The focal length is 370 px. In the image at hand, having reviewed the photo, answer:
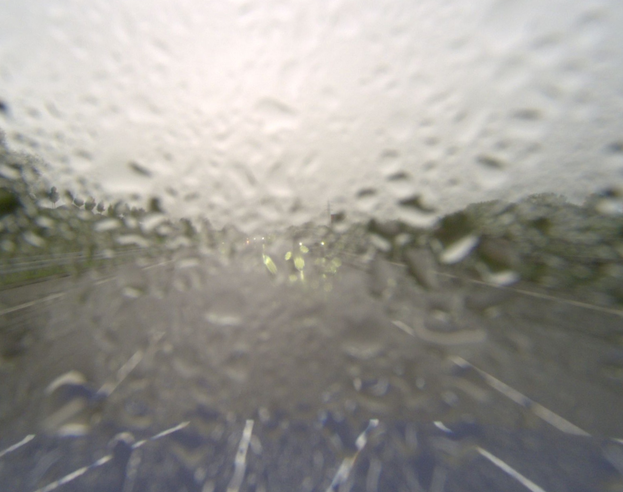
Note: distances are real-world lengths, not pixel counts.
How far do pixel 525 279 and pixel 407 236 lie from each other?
9.46 meters

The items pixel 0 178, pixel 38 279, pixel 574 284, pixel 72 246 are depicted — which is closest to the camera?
pixel 574 284

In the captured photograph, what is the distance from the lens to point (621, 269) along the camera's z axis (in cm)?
863

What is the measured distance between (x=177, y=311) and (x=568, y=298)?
866 cm

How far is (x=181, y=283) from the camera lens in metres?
12.4

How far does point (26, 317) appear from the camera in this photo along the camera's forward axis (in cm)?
713

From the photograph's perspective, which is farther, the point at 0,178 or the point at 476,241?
the point at 0,178

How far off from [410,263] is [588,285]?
848cm

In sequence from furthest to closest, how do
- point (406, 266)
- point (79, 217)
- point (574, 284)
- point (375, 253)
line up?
1. point (79, 217)
2. point (375, 253)
3. point (406, 266)
4. point (574, 284)

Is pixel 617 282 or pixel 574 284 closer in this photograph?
pixel 617 282

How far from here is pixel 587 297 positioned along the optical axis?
933 centimetres

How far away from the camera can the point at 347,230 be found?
3347 centimetres

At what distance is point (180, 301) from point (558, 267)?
9428 mm

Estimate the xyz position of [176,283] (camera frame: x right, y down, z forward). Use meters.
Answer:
(-4.79, 1.31, 12.24)

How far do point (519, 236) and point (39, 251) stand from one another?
81.7 ft

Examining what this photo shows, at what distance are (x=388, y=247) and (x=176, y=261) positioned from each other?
1335 centimetres

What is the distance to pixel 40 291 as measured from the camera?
1057 cm

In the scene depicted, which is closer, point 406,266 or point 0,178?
point 406,266

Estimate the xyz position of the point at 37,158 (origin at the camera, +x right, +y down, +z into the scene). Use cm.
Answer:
(-3115, -990, 3661)

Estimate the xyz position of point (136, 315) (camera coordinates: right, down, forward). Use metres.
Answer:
(-3.77, 1.49, 7.32)

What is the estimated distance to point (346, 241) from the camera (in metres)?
30.3

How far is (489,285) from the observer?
1118 centimetres

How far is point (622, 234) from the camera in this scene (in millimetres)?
11410
